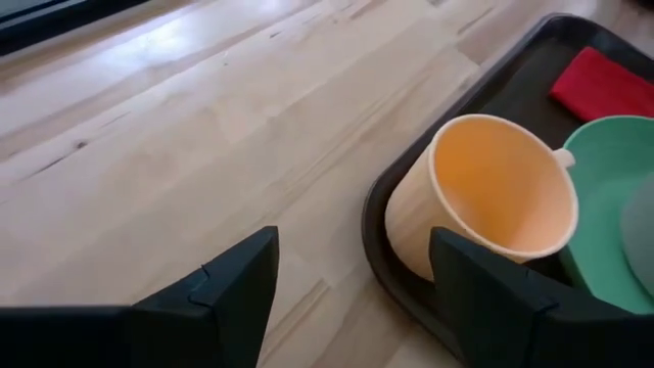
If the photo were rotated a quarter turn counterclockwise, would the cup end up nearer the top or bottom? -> top
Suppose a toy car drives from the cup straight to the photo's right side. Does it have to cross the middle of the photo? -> no
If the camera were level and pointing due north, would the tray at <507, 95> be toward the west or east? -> east
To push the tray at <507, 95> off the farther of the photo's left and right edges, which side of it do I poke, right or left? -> right
